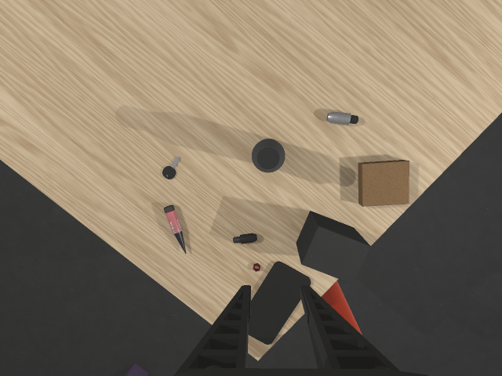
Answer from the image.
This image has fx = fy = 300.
tool tip to the plug near 342,118, in tool frame
I need it in mm.
Approximately 132 mm right, 84 mm up and 389 mm forward.

How much farther forward along the gripper's axis is the nut near 256,265 than the fingertips (mm)?
It's 400 mm.

Give me the side offset to the key near 170,169, measured from the fingertips. I need it in mm.
Looks like 162 mm left.

What is the forward (approach-axis) distance from the jaw tips to the bottle near 268,155 (mm)?
279 mm from the fingertips.

